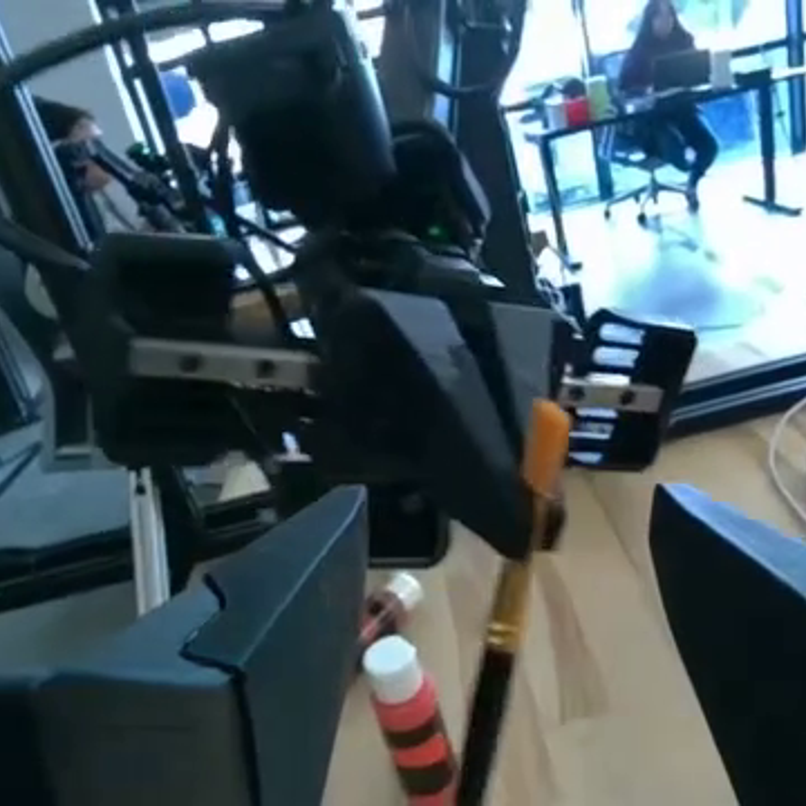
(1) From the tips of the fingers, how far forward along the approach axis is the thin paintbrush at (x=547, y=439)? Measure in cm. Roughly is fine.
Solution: approx. 5 cm
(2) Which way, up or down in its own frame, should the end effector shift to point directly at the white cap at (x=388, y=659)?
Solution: down
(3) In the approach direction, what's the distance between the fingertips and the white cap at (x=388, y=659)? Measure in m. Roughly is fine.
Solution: approx. 0.21 m
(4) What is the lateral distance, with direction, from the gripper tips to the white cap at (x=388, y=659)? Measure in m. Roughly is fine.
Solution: left 0.05 m
